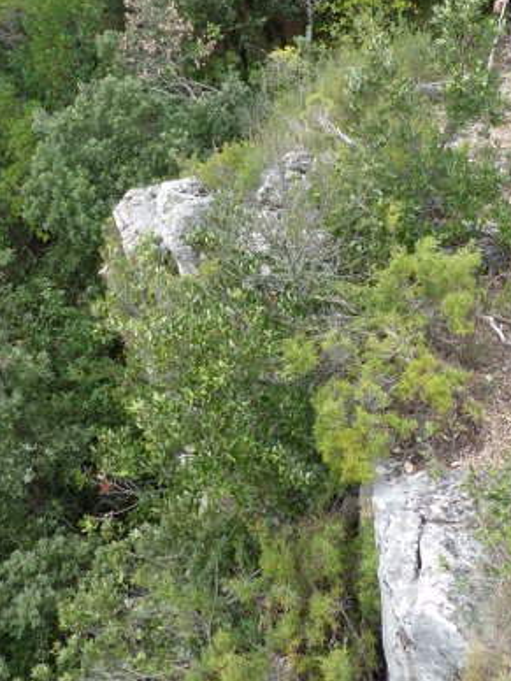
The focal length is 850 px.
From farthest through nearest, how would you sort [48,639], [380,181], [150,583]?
[48,639], [150,583], [380,181]

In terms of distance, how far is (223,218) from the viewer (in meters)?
7.68

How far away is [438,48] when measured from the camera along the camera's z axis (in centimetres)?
694

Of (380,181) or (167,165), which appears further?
(167,165)

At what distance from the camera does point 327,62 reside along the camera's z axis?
10.8 meters

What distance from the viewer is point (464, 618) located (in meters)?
5.14

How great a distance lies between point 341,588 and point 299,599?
38 centimetres

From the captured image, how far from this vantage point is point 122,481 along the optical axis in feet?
35.6

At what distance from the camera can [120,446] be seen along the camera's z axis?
7.79 m

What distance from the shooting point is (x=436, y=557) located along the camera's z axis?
5.42 m

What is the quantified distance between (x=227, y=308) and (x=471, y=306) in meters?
1.81

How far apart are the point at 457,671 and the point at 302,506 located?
211 centimetres

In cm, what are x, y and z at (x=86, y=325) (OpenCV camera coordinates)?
(-238, -23, 1205)

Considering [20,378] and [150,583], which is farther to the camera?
[20,378]

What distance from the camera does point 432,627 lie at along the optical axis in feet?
17.1

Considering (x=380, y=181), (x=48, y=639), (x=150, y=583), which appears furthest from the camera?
(x=48, y=639)

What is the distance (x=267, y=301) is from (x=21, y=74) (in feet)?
30.9

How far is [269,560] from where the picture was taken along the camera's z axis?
22.7 ft

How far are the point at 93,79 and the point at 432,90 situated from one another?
6.53 meters

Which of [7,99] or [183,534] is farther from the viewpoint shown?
[7,99]

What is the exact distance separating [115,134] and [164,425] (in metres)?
6.40

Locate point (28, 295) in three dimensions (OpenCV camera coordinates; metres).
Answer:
(-3.41, -0.69, 12.81)

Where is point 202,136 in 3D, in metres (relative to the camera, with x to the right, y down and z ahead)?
(-0.76, -2.94, 11.98)
